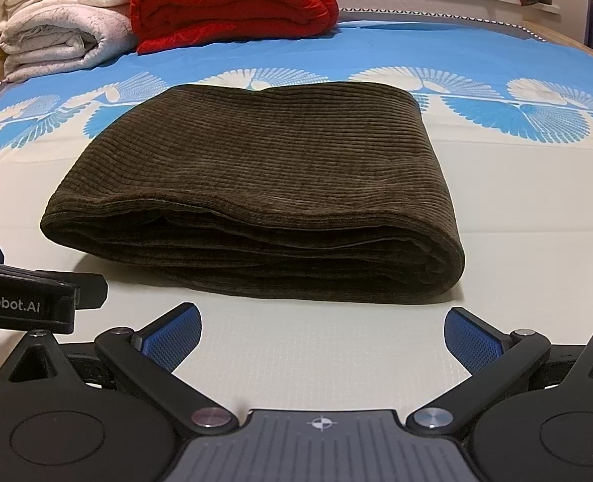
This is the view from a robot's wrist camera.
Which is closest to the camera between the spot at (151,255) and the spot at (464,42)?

The spot at (151,255)

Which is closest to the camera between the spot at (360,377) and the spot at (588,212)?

The spot at (360,377)

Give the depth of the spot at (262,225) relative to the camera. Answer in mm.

227 mm

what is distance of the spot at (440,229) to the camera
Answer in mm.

212 mm

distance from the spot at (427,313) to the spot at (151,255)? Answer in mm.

196 mm

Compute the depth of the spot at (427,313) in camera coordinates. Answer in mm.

236 mm

